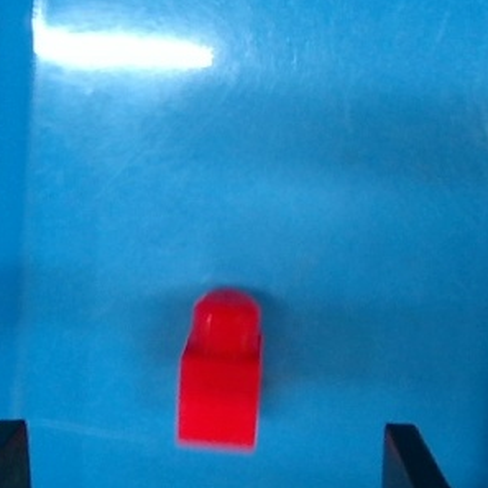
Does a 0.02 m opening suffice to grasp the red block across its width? no
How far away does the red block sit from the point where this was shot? around 0.238 m
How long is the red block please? around 0.063 m
